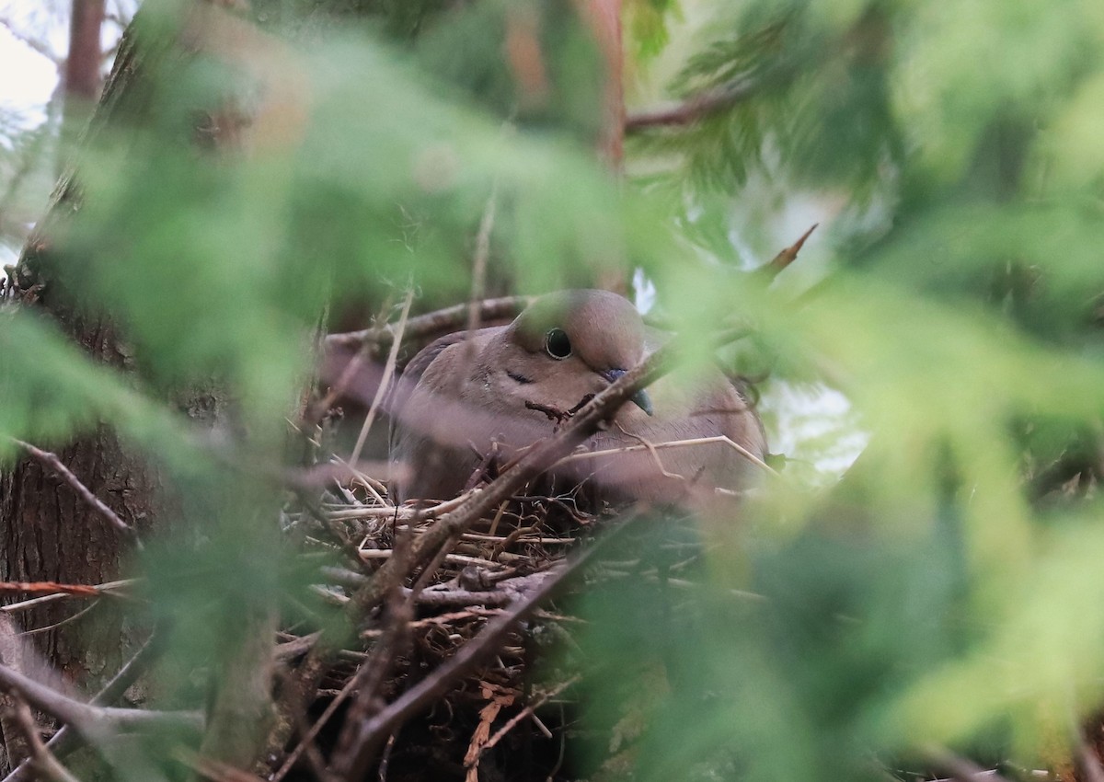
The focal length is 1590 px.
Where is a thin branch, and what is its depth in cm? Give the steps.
Position in the image: (670, 445)
Endpoints: (556, 463), (776, 472)
Size in pixels = √((776 − 556)² + (472 − 463)²) = 220 px
Physical size ≈ 5.1 cm
Distance from the camera = focal length × physical size / size in pixels = 1590 × 5.1 / 220 = 36.9 cm
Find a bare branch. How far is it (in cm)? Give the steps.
Position in the image: (431, 323)
Endpoints: (326, 345), (531, 301)
Size in pixels = √((531 − 326)² + (345 − 301)²) = 210 px
Physical size ≈ 6.2 cm
Distance from the camera = focal length × physical size / size in pixels = 1590 × 6.2 / 210 = 46.9 cm
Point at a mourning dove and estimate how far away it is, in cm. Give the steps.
Position in the image: (546, 390)
Endpoints: (397, 394), (758, 423)
Size in pixels = √((758 − 397)² + (423 − 394)²) = 362 px
Physical size ≈ 10.4 cm
Distance from the camera = focal length × physical size / size in pixels = 1590 × 10.4 / 362 = 45.7 cm
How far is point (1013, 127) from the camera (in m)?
0.312
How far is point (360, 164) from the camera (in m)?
0.259
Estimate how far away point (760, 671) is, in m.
0.280
